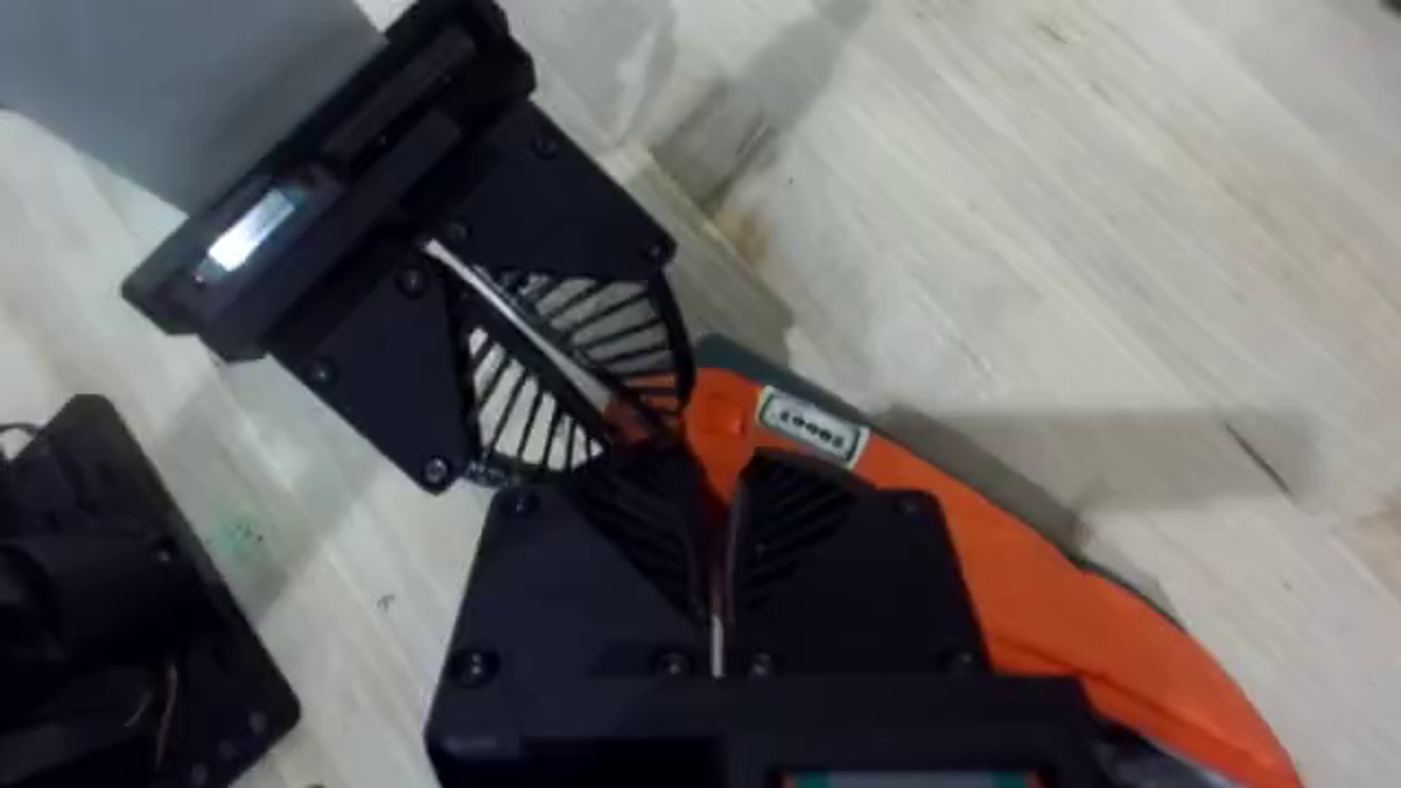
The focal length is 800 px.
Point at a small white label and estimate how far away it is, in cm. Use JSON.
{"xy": [791, 416], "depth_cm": 23.2}
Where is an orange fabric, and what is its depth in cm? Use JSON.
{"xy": [1067, 624], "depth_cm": 21.1}
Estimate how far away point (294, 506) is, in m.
0.377
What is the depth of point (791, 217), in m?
0.329
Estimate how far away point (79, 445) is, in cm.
39.7
